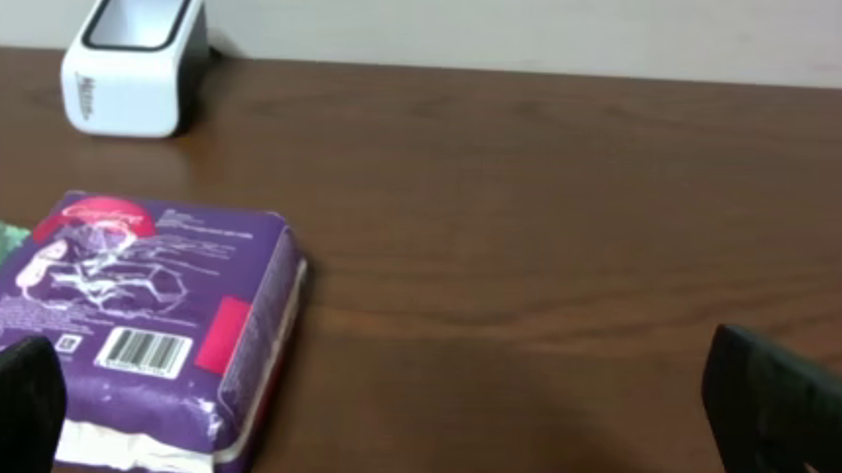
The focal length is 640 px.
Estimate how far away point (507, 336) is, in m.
0.317
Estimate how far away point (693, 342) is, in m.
0.313
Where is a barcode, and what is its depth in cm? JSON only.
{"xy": [140, 350], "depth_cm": 23.4}
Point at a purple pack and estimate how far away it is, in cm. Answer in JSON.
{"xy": [154, 285], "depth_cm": 26.2}
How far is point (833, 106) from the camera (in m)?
0.531
